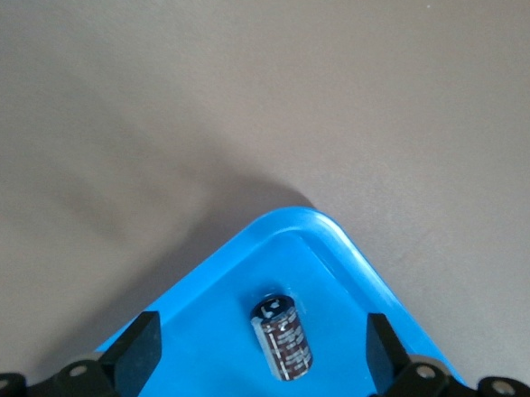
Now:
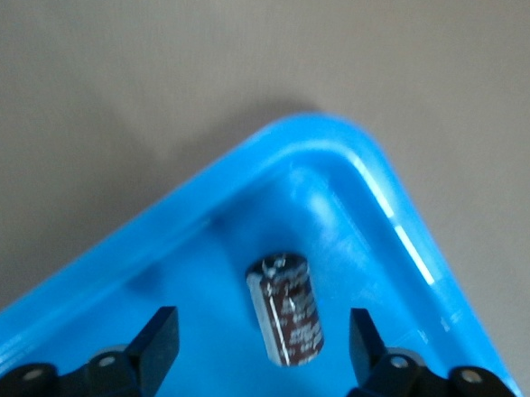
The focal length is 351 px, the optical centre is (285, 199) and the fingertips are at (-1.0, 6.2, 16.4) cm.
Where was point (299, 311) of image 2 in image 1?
[291, 341]
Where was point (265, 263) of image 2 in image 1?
[264, 307]
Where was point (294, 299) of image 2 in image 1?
[287, 332]
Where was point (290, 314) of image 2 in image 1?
[284, 344]
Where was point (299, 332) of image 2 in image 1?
[292, 356]
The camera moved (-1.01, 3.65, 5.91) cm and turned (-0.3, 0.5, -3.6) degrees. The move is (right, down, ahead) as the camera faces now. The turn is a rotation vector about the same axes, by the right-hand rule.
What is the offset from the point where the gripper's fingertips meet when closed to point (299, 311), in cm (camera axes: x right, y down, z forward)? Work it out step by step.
In image 1: (291, 341)
Lens distortion: small
Corrected for the turn = (291, 341) rotated by (0.3, -0.5, 3.6) degrees = (279, 339)
Parallax in y = 339 − 311 = 28 px
Pixels from centre = 339 − 199 = 140 px
Depth = (focal length × move down − pixels from centre × move ahead) / parallax = (351 × 3.65 − 140 × 5.91) / 28 = (1281.15 − 827.4) / 28 = 453.75 / 28 = 16.2 cm
Right of the camera = (x − centre x) × depth / focal length = (299 − 285) × 16.2 / 351 = 0.6 cm
Down from the camera = (y − centre y) × depth / focal length = (311 − 199) × 16.2 / 351 = 5.2 cm
From the fingertips = (right, down, depth) − fingertips = (0.6, 5.2, 16.2) − (-1.0, 6.2, 16.4) = (1.6, -1.0, -0.2) cm
Between the fingers? maybe
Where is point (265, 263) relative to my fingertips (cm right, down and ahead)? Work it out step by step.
In image 1: (264, 307)
Lens distortion: small
Corrected for the turn = (264, 307) rotated by (0.3, -0.5, 3.6) degrees = (254, 303)
Parallax in y = 303 − 263 = 40 px
Pixels from centre = 303 − 199 = 104 px
Depth = (focal length × move down − pixels from centre × move ahead) / parallax = (351 × 3.65 − 104 × 5.91) / 40 = (1281.15 − 614.64) / 40 = 666.51 / 40 = 16.7 cm
Right of the camera = (x − centre x) × depth / focal length = (265 − 285) × 16.7 / 351 = -1.0 cm
Down from the camera = (y − centre y) × depth / focal length = (263 − 199) × 16.7 / 351 = 3.0 cm
From the fingertips = (right, down, depth) − fingertips = (-1.0, 3.0, 16.7) − (-1.0, 6.2, 16.4) = (0.0, -3.2, 0.3) cm
Between the fingers? no
